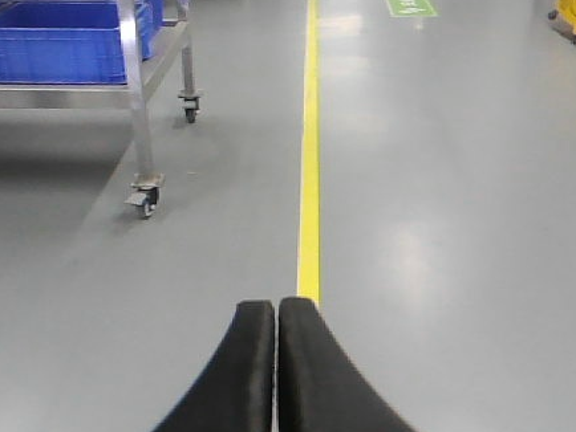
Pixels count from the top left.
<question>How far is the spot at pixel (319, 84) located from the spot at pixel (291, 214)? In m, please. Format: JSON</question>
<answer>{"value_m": 1.13}</answer>
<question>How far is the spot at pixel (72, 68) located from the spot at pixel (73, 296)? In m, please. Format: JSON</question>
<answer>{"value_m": 0.66}</answer>
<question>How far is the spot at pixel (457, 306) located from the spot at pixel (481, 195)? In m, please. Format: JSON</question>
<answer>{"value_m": 0.57}</answer>
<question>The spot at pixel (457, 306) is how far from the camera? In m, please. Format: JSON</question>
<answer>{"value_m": 1.59}</answer>
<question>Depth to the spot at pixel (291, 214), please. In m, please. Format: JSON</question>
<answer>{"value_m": 1.97}</answer>
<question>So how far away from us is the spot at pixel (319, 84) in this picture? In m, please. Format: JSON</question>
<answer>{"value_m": 2.92}</answer>
